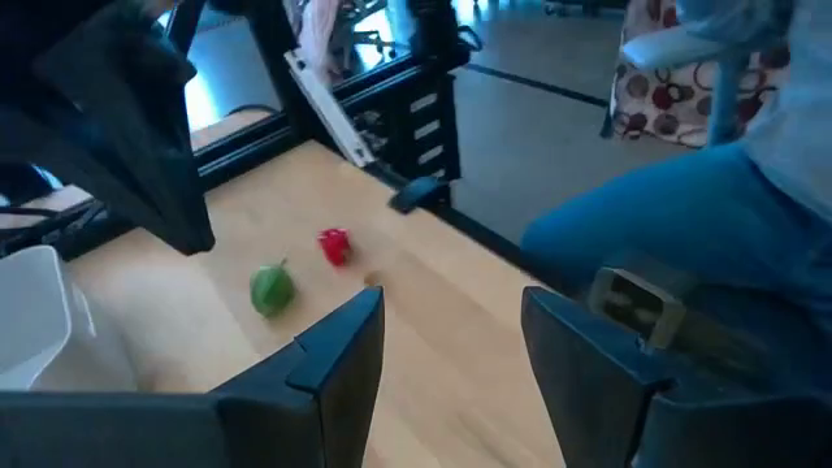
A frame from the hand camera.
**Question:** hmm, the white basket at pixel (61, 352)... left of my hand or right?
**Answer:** Left.

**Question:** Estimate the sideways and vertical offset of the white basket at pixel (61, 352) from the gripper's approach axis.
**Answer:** 20.4cm left, then 8.0cm down.

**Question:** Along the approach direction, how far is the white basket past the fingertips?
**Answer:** 9.4cm.

